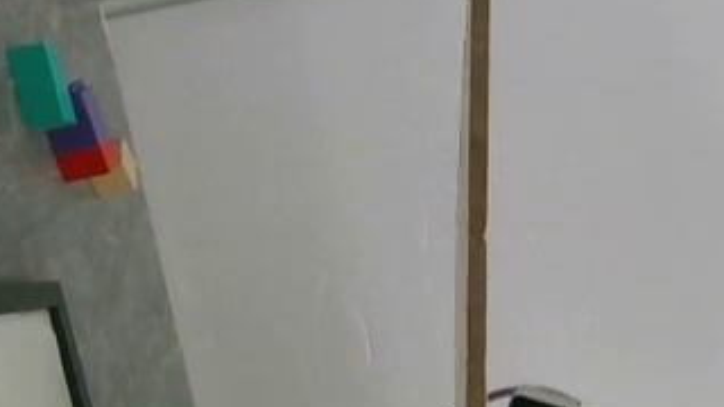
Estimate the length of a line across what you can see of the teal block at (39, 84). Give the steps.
True span ≈ 5.5 cm
Opposite edges: (28, 43), (52, 128)
Apparent span = √((52 - 28)² + (128 - 43)²) = 88 px
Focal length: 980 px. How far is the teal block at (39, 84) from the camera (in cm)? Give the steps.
Distance = focal length × true span / apparent span = 980 × 5.5 / 88 = 61.2 cm
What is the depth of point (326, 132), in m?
0.923
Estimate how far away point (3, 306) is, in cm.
52.8
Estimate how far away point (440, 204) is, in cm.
93.3
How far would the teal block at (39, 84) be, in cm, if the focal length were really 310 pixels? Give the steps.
Distance = focal length × true span / apparent span = 310 × 5.5 / 88 = 19.4 cm
